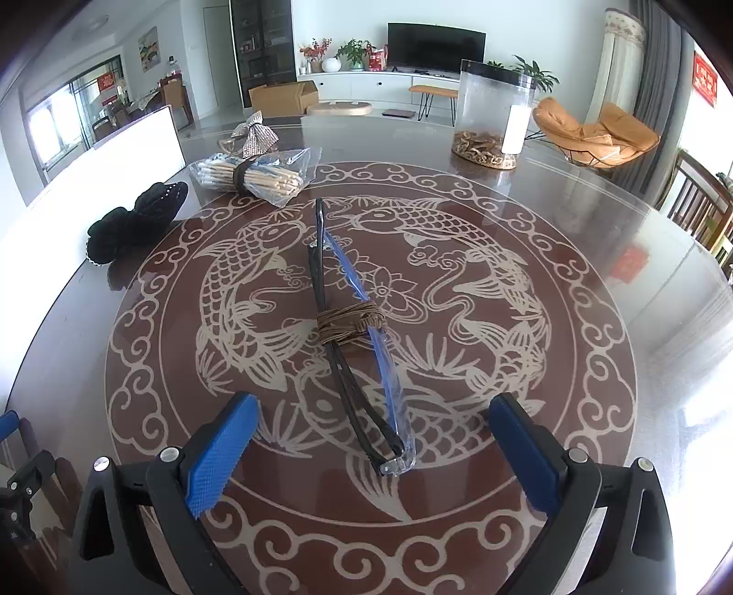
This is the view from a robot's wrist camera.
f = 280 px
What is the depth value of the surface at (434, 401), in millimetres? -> 116 millimetres
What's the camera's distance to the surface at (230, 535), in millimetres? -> 78 millimetres
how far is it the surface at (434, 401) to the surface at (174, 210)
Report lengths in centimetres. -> 24.1 centimetres
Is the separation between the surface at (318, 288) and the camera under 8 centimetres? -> no
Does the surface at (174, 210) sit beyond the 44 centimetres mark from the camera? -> no
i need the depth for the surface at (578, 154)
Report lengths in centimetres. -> 109.1 centimetres
